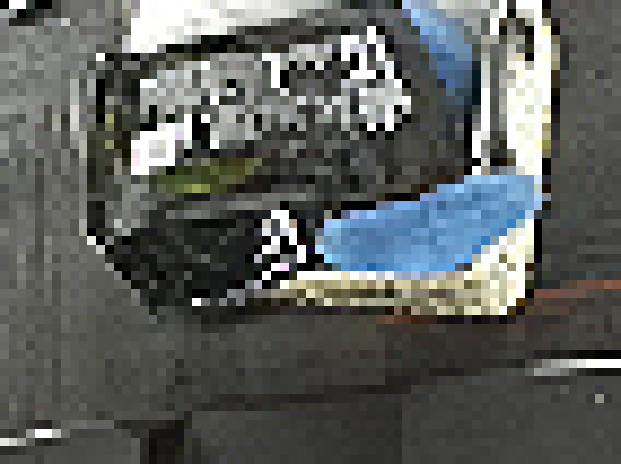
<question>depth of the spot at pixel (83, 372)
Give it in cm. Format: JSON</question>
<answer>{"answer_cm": 88.5}</answer>
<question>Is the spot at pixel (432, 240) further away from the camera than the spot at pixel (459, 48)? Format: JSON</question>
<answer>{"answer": false}</answer>
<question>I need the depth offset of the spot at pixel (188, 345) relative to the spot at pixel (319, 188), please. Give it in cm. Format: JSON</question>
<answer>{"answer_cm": 30.2}</answer>
